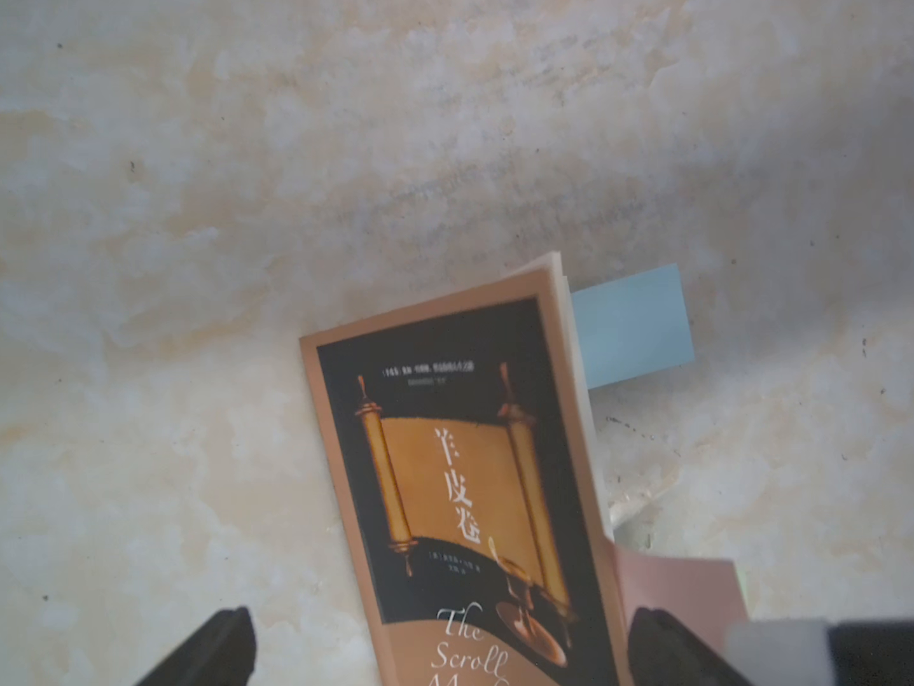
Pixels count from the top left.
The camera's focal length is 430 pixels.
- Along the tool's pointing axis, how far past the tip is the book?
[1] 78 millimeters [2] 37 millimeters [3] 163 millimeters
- [1]
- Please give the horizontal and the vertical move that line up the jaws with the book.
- Right by 10 millimeters, up by 8 millimeters
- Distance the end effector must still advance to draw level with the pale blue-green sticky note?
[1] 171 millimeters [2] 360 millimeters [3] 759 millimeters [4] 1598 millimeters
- [1]
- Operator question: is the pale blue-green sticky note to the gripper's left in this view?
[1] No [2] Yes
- [1]
